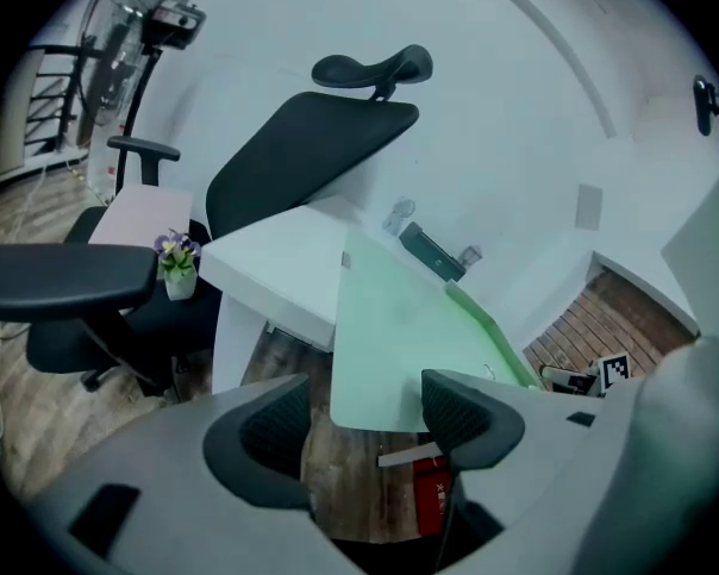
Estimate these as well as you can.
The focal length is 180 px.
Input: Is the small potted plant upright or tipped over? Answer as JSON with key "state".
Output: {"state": "upright"}
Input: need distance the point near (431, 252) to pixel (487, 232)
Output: Approximately 33.9 centimetres
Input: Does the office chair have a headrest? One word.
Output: Yes
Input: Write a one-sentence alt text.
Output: A fisheye view past dark gripper fingers shows a black office chair with a small potted flower on it, beside a white and pale green surface.
